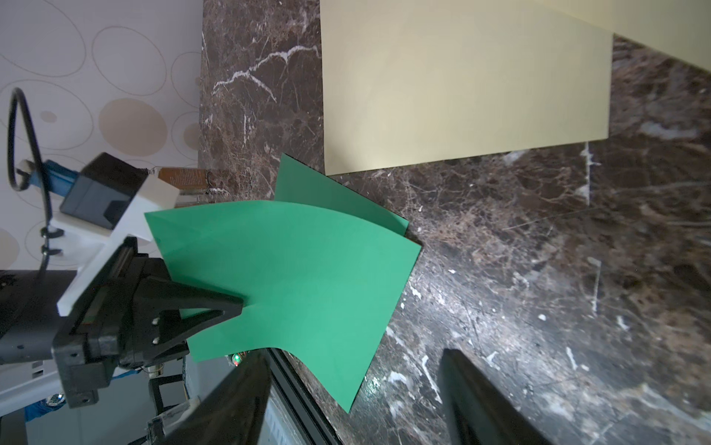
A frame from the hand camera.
Question: Which lateral direction should the end effector move to get clear of the pale cream-yellow paper at column 450, row 79?
Answer: left

Question: moving the gripper 0.3m forward: do the fingertips end up short of the pale cream-yellow paper at column 450, row 79?
Answer: no

